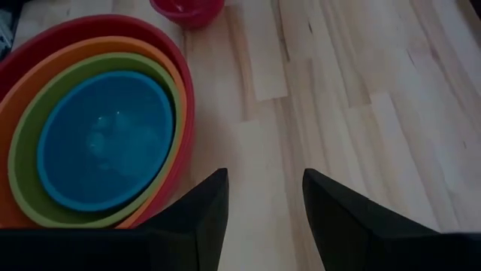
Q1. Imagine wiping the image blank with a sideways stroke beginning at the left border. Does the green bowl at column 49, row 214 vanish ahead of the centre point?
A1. Yes.

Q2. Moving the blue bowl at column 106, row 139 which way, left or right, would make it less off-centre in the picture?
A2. Right.

